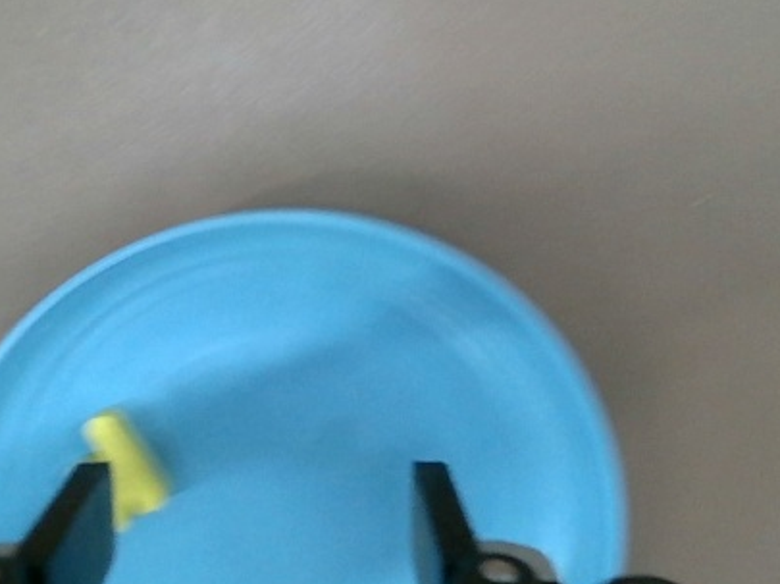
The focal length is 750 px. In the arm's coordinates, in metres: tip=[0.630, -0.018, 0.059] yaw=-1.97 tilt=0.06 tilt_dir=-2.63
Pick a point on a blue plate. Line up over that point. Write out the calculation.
Blue plate: at (291, 357)
Spot straight below the gripper: (265, 391)
Error right in the picture ≈ 0.008 m
Error up in the picture ≈ 0.010 m
Picture right, in the arm's axes = (cos(yaw), sin(yaw)) = (cos(-1.97), sin(-1.97)) = (-0.389, -0.921)
Picture up, in the arm's axes = (-sin(yaw), cos(yaw)) = (0.921, -0.389)
Move = error right · picture right + error up · picture up = 0.008 · (-0.389, -0.921) + 0.010 · (0.921, -0.389) = (0.006, -0.011) m
New position = tip + move = (0.630, -0.018) + (0.006, -0.011) = (0.636, -0.029) m
Distance to move = √(0.006² + (-0.011)²) = 0.013 m
Lined up already (within 0.02 m)? 0.013 < 0.02, so yes
